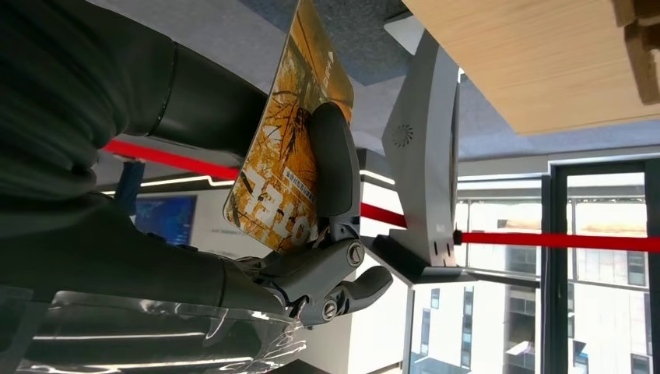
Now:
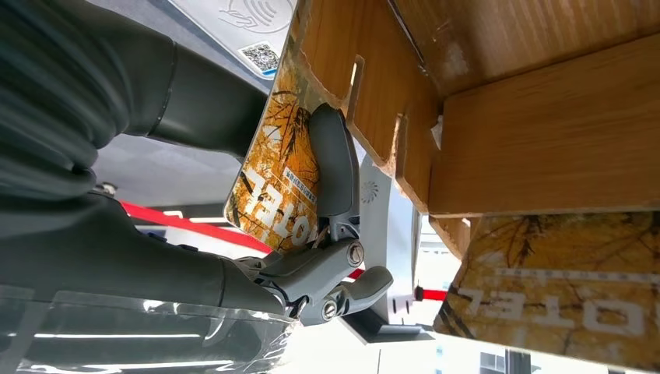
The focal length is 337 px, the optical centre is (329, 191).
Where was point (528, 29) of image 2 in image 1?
out of view
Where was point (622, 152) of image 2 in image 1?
out of view
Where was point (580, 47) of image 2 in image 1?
out of view
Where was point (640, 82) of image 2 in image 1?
out of view
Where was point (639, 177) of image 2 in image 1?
out of view
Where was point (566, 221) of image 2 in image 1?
out of view
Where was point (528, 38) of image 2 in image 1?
out of view
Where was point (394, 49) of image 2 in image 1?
out of view
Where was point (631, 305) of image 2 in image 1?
out of view
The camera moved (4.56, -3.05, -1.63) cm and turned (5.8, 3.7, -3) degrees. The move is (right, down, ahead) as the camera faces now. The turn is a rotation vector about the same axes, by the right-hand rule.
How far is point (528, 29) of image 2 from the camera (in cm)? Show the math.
In image 1: out of view, so can't triangulate
Estimated depth: about 11.0 cm
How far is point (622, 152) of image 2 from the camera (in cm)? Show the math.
In image 1: out of view, so can't triangulate
Estimated depth: about 9.1 cm
